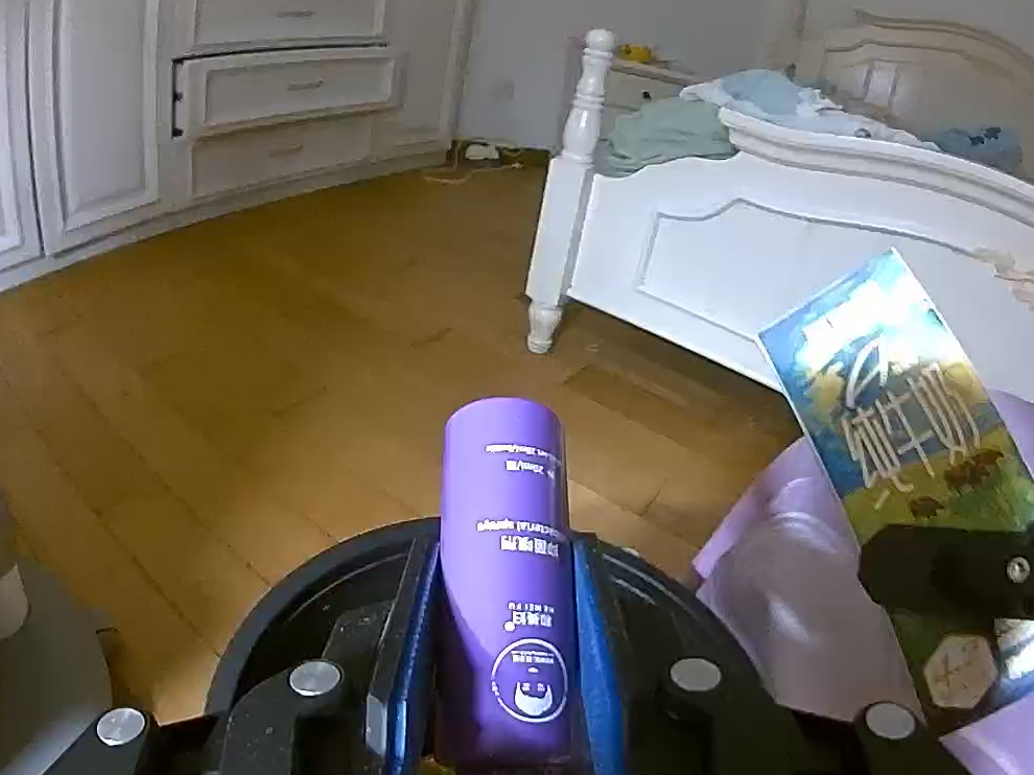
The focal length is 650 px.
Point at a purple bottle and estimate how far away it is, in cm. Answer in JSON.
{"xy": [506, 557], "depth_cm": 10.6}
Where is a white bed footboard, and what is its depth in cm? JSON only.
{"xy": [697, 250], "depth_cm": 117.9}
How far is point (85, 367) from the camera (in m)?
1.139
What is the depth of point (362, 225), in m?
1.928
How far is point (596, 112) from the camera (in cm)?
115.4
